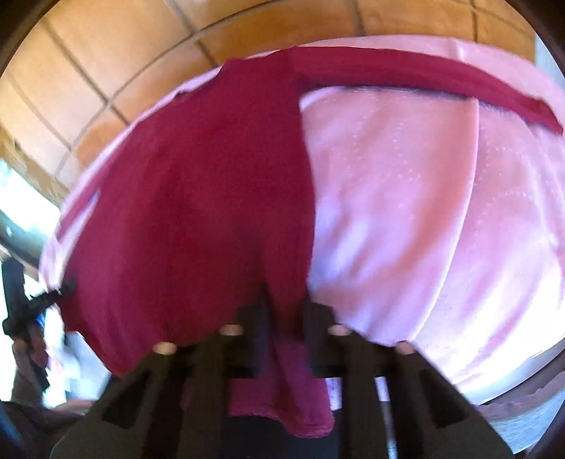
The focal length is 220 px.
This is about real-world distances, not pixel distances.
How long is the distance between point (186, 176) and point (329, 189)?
0.414 feet

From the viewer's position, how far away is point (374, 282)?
0.356ft

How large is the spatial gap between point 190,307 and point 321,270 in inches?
3.37

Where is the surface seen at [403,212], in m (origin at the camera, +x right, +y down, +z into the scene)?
(0.071, -0.014, 0.113)

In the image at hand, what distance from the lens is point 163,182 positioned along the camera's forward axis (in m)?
0.189

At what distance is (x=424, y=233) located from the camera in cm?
10.3

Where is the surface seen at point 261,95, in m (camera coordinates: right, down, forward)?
(-0.023, -0.158, 0.206)

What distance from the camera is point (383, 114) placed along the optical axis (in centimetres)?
15.6

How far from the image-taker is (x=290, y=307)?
0.341 ft

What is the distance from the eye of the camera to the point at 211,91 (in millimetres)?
265

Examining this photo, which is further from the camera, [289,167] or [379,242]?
[289,167]

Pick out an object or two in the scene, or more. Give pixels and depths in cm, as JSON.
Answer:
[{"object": "bedspread", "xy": [424, 230], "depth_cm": 10.6}, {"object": "sweater", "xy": [212, 194], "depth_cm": 15.4}]

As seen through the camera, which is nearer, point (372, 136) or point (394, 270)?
point (394, 270)

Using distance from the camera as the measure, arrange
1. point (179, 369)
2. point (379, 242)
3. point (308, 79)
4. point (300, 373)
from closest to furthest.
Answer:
point (179, 369), point (300, 373), point (379, 242), point (308, 79)

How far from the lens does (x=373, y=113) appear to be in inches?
6.29

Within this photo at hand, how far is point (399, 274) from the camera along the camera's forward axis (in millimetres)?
105

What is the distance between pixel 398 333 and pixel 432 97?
0.730ft

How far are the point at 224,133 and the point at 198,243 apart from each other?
4.52 inches
